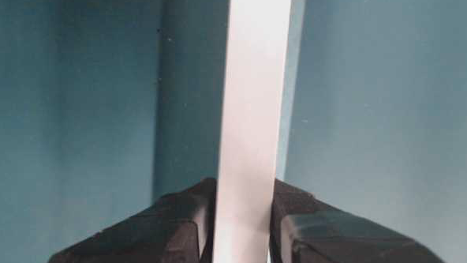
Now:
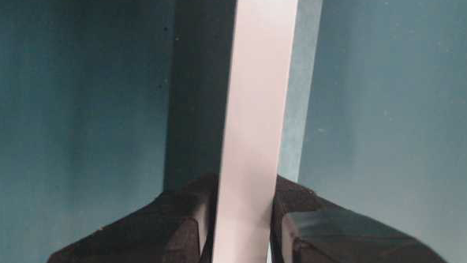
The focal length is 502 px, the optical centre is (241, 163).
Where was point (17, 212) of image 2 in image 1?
[39, 225]
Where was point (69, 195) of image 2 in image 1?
[85, 209]
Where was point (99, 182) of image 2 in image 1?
[111, 197]
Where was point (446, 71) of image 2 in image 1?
[413, 90]
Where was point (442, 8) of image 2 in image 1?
[407, 36]
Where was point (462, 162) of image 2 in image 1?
[433, 169]
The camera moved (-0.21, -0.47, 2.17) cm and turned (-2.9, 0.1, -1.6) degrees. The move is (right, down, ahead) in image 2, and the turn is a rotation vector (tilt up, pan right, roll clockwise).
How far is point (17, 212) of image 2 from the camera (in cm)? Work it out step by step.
Same point in image 1: (39, 225)
Lens distortion: small
With the camera's turn undone = (39, 225) rotated by (2.9, -0.1, 1.6) degrees = (38, 194)
Disparity in x = 38 − 17 = 21 px
Pixels from centre = 38 − 241 = -203 px
Depth = (focal length × move right − pixels from centre × move ahead) / disparity = (502 × (-0.21) − (-203) × 2.17) / 21 = (-105.42 − (-440.51)) / 21 = 335.09 / 21 = 16.0 cm
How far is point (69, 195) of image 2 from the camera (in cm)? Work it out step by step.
Same point in image 1: (85, 209)
Lens distortion: small
With the camera's turn undone = (85, 209) rotated by (2.9, -0.1, 1.6) degrees = (84, 179)
Disparity in y = 179 − 195 = -16 px
Pixels from centre = 179 − 163 = 16 px
Depth = (focal length × move down − pixels from centre × move ahead) / disparity = (502 × (-0.47) − 16 × 2.17) / (-16) = (-235.94 − 34.72) / (-16) = -270.66 / (-16) = 16.9 cm
